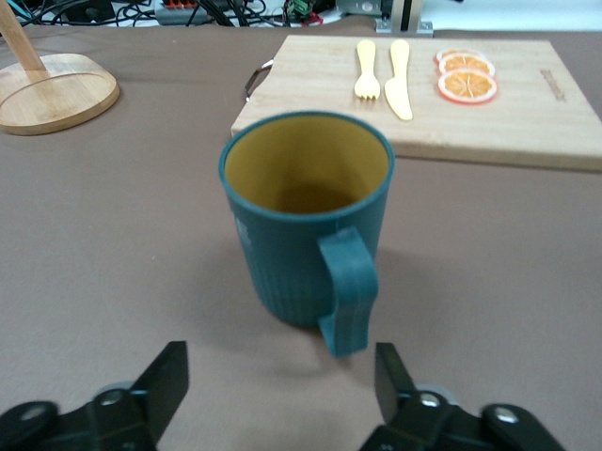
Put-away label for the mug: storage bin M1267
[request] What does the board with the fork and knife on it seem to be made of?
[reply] It seems to be made of light-coloured wood.
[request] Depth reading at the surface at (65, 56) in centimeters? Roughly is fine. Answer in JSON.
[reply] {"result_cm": 51}
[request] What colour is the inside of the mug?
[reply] Mustard yellow
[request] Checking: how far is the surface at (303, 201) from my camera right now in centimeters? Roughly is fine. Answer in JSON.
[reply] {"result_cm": 24}
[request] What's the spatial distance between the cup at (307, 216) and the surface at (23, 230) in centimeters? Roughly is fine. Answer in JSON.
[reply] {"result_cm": 26}
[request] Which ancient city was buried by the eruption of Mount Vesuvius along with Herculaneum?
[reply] Pompeii
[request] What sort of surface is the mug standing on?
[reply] It is standing on a plain, smooth, brownish-grey tabletop.
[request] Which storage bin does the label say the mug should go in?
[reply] The label says the mug should go in storage bin M1267.
